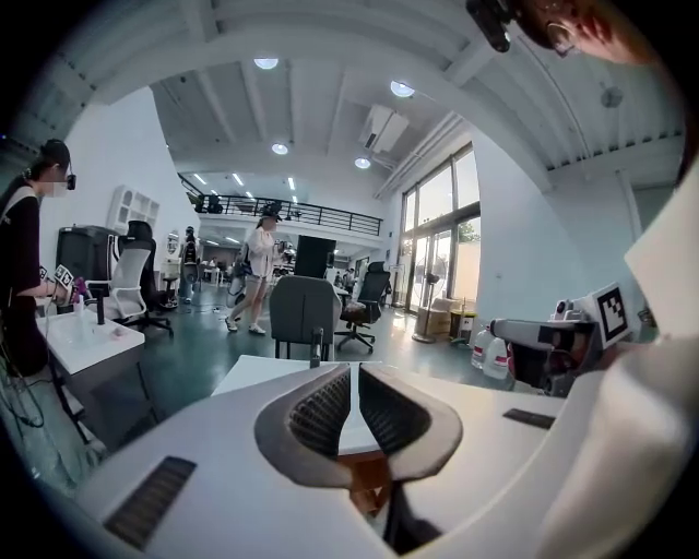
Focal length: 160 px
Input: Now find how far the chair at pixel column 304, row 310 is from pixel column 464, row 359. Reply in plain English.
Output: roughly 2.1 m
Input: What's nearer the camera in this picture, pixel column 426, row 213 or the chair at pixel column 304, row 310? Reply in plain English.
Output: The chair at pixel column 304, row 310, I think.
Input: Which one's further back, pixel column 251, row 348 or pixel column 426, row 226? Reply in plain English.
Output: Pixel column 426, row 226, it's more distant.
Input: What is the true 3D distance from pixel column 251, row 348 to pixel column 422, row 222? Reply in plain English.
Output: About 5.2 m apart.
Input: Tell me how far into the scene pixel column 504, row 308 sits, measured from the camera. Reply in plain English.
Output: The camera is 1.9 m from pixel column 504, row 308.
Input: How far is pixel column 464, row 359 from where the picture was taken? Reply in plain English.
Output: It's 1.8 m away.
